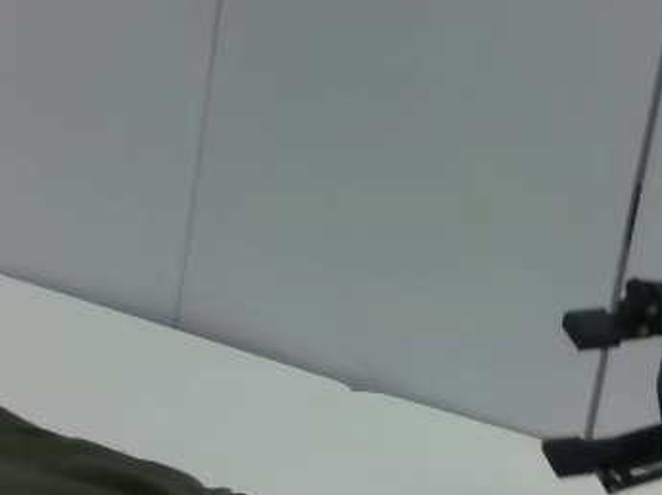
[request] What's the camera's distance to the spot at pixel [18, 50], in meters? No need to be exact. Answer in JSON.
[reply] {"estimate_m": 1.08}
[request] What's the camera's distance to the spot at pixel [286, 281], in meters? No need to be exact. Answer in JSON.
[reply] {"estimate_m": 0.97}
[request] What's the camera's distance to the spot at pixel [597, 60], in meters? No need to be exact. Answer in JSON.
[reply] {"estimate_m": 0.84}
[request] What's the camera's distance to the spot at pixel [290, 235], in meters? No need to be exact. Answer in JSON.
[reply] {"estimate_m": 0.96}
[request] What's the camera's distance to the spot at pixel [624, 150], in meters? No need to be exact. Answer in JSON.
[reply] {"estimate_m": 0.84}
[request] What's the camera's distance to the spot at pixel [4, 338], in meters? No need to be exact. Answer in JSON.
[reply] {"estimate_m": 0.89}
